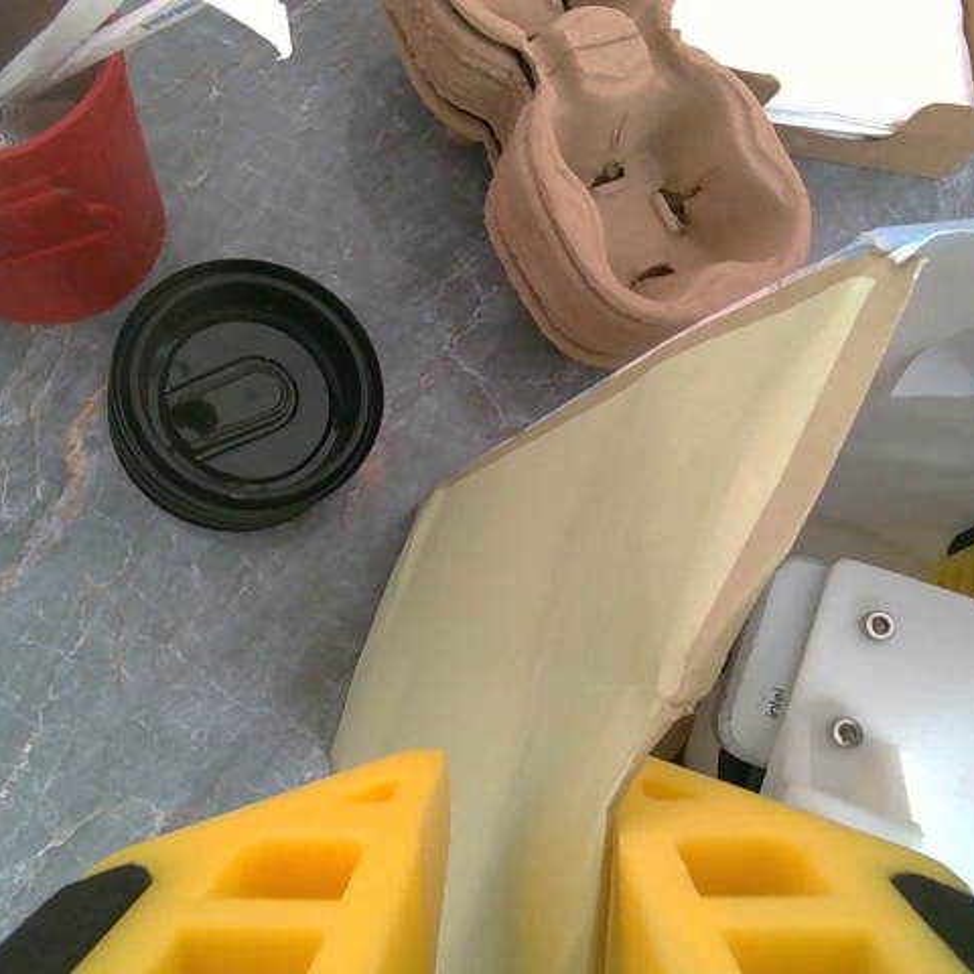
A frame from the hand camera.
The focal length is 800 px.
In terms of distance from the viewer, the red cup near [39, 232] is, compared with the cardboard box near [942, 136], closer.
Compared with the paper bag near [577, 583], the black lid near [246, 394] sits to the left in the photo.
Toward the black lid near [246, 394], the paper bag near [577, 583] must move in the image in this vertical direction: up.
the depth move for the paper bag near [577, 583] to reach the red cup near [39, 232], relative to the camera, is farther
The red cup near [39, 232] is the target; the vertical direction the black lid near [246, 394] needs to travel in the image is up.
